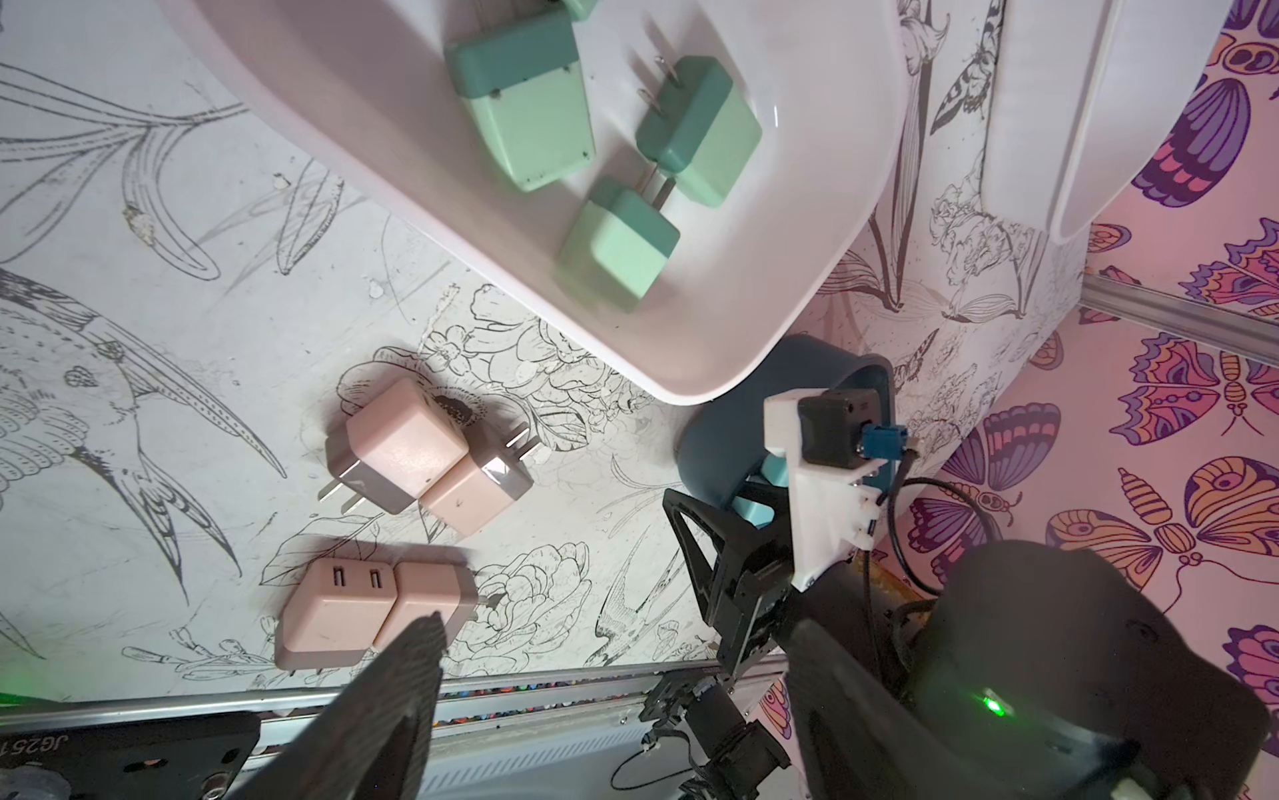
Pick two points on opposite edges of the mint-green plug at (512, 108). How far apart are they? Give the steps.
Physical span ≈ 4.1 cm
Edges: (474, 122), (583, 85)
Span in the image = √((583 − 474)² + (122 − 85)²) = 115 px
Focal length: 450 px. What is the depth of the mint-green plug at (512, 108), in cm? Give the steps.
Depth = focal length × physical span / span in the image = 450 × 4.1 / 115 = 16.0 cm
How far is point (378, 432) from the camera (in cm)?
18.6
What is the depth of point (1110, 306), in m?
0.695
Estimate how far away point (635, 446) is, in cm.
31.1
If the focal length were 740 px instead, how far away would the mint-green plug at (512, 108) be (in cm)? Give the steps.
Depth = focal length × physical span / span in the image = 740 × 4.1 / 115 = 26.4 cm
